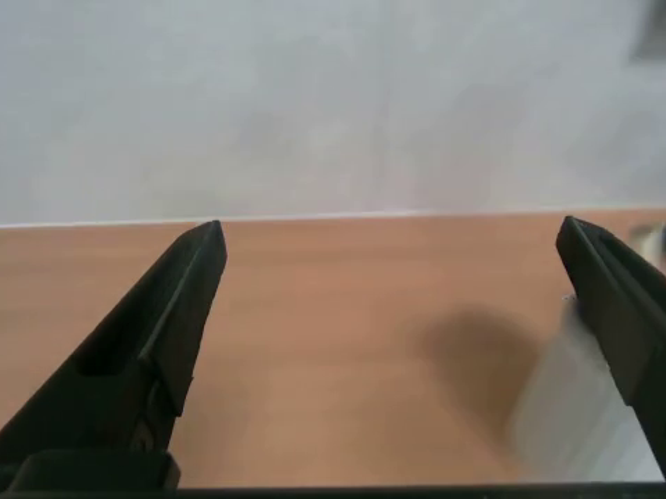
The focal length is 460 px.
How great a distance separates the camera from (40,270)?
0.701m

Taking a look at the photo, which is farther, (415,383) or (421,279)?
(421,279)

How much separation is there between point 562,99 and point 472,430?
0.593m

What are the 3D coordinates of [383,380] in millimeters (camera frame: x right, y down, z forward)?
(62, 159, 543)

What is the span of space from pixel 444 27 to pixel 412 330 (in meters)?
0.457

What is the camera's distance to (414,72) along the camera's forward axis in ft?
2.333

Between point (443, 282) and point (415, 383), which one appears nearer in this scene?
point (415, 383)

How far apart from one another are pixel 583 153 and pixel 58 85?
0.896 meters

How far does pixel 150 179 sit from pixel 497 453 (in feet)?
2.214

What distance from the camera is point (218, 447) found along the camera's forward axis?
1.559 ft

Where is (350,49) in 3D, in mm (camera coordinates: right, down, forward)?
(28, -305, 683)

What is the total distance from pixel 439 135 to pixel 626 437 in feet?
1.856

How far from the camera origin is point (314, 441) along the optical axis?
480 millimetres

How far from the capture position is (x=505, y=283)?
69.0 cm

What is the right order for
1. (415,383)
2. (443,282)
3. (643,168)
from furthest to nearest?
1. (643,168)
2. (443,282)
3. (415,383)

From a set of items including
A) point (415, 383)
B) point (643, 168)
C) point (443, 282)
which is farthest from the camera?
point (643, 168)

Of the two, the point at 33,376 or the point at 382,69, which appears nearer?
the point at 33,376

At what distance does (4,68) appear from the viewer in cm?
66.5

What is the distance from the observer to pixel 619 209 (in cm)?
88.9

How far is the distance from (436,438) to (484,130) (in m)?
0.539

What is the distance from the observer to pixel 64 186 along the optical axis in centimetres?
78.4

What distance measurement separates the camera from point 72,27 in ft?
2.093

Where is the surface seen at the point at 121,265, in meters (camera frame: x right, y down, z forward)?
(-0.325, 0.024, 0.714)
